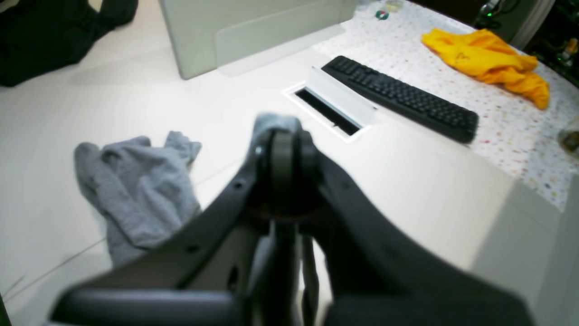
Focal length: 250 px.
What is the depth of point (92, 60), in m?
0.650
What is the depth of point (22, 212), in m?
0.393
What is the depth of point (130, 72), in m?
0.636
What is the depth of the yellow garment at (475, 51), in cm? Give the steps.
Real size: about 39.9 cm
Edge pixels: (432, 30), (549, 88)
Apparent size = sqrt((549 - 432)^2 + (88 - 30)^2) = 131 px
Depth = focal length * real size / apparent size = 250 * 39.9 / 131 = 76.1 cm
